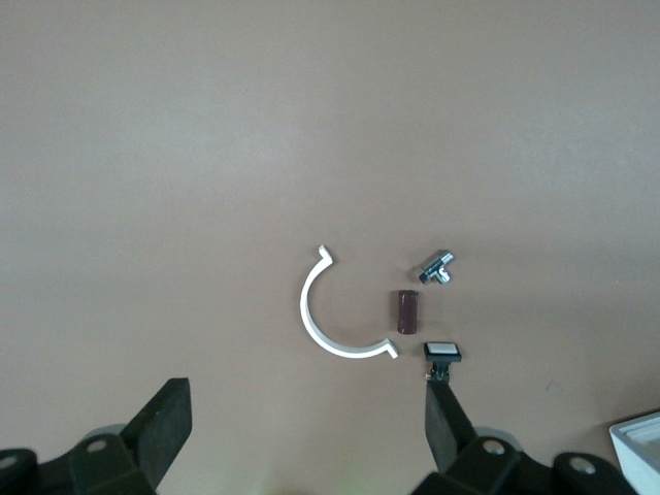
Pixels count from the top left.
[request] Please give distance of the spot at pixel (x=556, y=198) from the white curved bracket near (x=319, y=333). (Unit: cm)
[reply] 39.7 centimeters
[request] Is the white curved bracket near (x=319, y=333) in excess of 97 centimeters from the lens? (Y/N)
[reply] N
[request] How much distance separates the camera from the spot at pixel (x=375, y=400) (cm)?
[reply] 63.3 centimeters
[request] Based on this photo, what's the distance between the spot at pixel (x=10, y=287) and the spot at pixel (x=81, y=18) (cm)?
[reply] 42.7 centimeters
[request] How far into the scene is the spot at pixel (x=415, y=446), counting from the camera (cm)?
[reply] 64.2 centimeters
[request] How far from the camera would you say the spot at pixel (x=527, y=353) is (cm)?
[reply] 60.7 centimeters
